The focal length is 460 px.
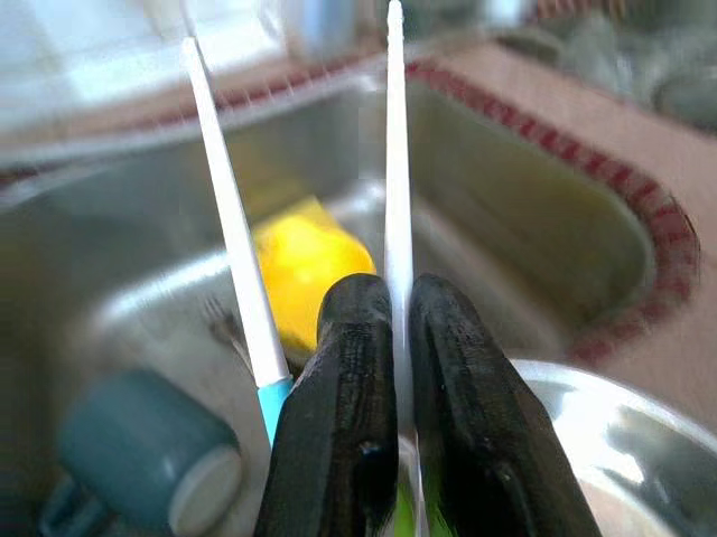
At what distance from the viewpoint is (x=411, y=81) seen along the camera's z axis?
0.41m

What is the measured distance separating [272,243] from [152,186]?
111mm

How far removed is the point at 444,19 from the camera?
0.40 meters

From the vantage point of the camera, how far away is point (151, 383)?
12.16 inches

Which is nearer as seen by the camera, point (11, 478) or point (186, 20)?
point (11, 478)

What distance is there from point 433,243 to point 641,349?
10.98 inches

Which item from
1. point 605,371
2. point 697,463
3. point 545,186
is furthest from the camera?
point 545,186

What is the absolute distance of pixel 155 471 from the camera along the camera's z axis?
26.6 centimetres

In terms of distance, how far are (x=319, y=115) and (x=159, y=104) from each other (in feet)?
0.46

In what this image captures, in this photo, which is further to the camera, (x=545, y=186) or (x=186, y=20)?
(x=186, y=20)

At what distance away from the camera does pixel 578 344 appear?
0.661ft

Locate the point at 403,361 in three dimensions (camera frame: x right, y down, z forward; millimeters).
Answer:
(8, 20, 91)

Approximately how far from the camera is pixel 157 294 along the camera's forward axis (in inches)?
16.81

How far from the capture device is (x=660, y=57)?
579 millimetres

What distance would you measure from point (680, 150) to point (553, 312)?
14.4cm

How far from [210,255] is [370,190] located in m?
0.18

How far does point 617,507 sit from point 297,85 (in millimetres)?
378

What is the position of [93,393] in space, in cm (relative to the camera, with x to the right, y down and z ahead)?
(-17.8, 8.5, 29.5)

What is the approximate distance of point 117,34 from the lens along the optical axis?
0.38 meters

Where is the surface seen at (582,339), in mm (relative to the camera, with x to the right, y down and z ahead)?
(100, 34, 204)

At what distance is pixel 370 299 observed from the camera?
8.4 centimetres

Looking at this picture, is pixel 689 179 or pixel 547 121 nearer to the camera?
pixel 689 179

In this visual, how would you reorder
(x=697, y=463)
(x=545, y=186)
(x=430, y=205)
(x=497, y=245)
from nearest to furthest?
(x=697, y=463)
(x=545, y=186)
(x=497, y=245)
(x=430, y=205)
